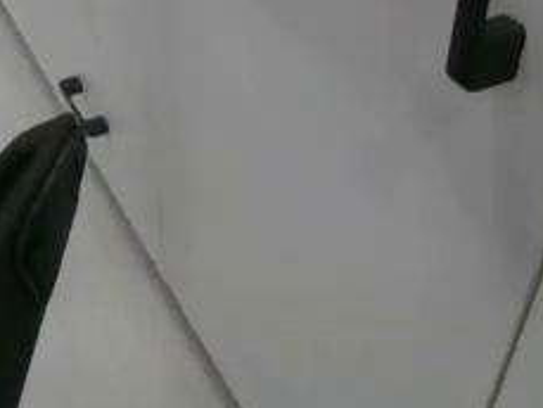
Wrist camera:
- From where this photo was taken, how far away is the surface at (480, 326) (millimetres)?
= 318
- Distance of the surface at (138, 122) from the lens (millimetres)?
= 696
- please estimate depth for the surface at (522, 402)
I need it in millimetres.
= 304
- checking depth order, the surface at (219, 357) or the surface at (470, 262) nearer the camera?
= surface at (470, 262)
